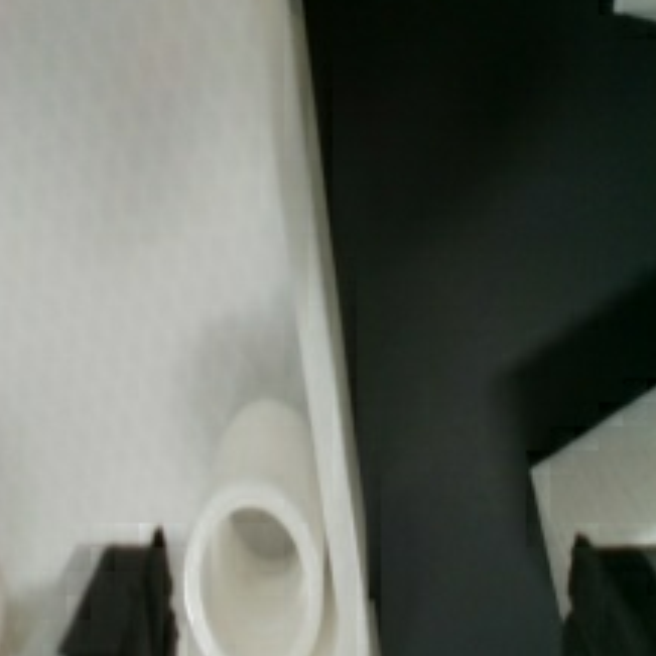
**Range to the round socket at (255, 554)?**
14.3 cm

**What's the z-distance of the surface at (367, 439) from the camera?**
13.9 cm

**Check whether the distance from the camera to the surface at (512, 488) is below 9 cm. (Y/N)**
N

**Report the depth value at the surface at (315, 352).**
10.3 cm

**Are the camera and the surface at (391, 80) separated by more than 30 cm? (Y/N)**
N

